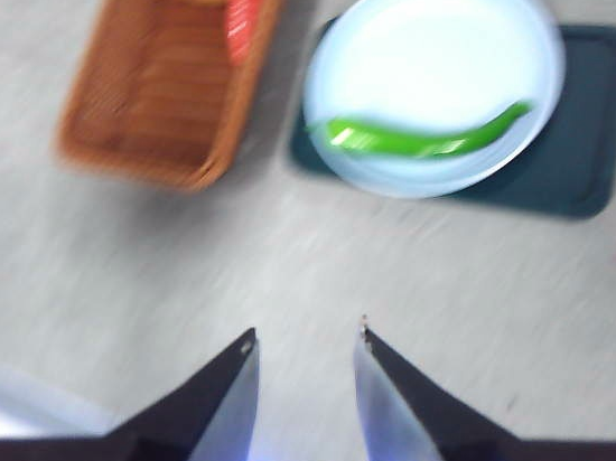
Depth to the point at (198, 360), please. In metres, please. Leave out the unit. 0.451
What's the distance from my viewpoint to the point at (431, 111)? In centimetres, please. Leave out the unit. 43.4
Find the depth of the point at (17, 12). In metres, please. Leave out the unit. 0.660
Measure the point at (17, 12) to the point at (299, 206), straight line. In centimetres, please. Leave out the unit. 49.3
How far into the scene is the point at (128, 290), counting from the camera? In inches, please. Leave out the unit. 19.5
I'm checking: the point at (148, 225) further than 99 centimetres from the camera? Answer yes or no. no
